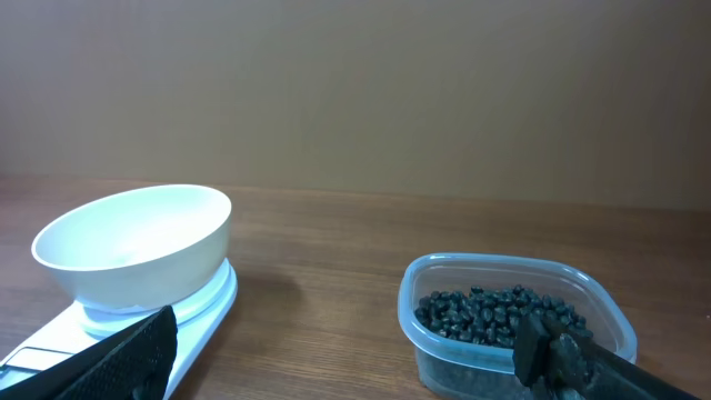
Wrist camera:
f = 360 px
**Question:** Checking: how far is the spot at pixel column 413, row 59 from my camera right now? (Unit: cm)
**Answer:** Maybe 54.2 centimetres.

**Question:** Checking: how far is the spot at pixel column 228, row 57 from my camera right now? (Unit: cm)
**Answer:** Maybe 59.0 centimetres.

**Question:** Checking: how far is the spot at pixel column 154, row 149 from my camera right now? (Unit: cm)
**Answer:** Maybe 69.0 centimetres.

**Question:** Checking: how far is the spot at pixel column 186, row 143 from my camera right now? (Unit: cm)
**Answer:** Maybe 67.2 centimetres.

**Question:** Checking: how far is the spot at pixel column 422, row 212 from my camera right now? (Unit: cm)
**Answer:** Maybe 57.6 centimetres.

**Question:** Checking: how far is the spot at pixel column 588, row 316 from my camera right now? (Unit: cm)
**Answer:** Maybe 28.8 centimetres.

